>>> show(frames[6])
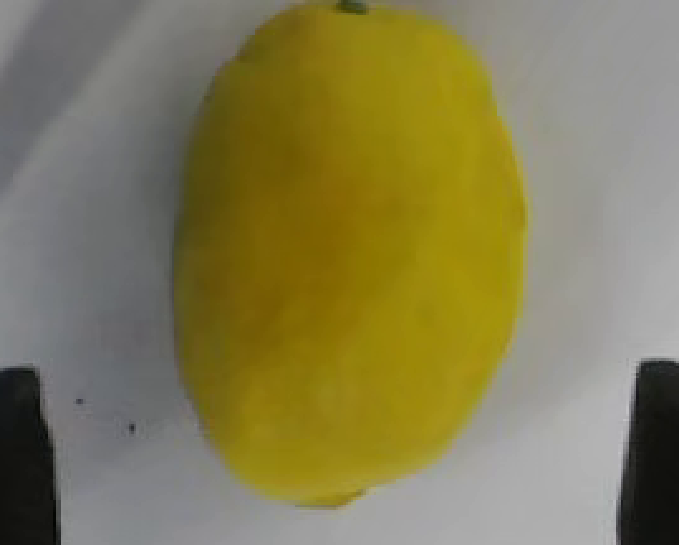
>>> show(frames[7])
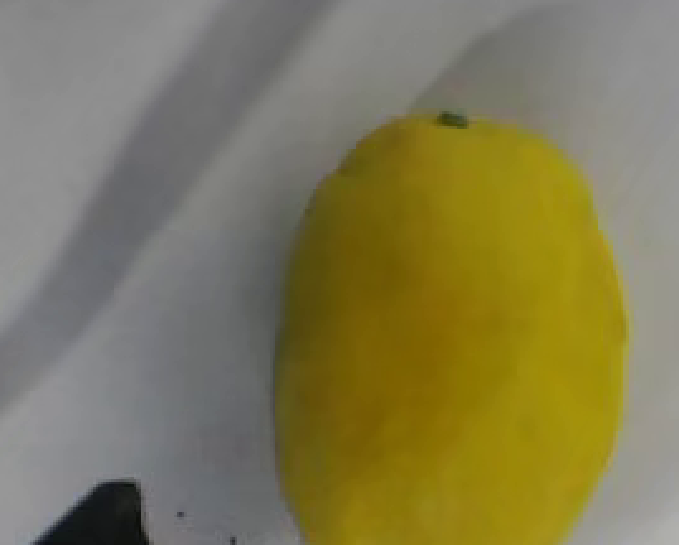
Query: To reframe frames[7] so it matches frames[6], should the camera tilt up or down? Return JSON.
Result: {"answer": "down"}
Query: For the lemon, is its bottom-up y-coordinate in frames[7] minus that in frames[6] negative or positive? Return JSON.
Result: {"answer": "negative"}
